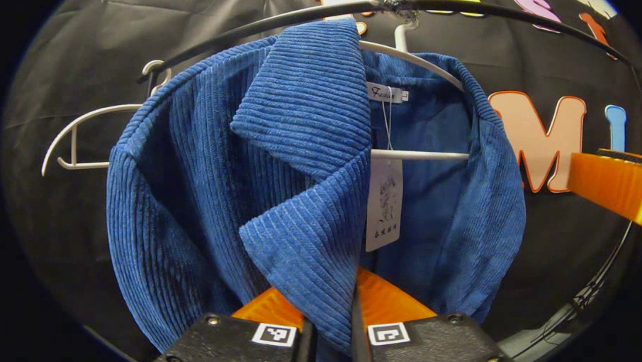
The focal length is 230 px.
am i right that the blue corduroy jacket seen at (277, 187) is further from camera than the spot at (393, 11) No.
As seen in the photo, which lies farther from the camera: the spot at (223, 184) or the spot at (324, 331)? As for the spot at (223, 184) and the spot at (324, 331), the farther away is the spot at (223, 184).
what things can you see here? a blue corduroy jacket with a paper tag, white hangers, a dark curved rail, colorful letters on a black backdrop, and a gripper with orange fingers.
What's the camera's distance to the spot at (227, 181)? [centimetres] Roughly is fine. The range from the camera to the spot at (227, 181) is 11 cm.
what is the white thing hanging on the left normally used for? hanging up clothes
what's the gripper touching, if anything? the front edge of a blue jacket
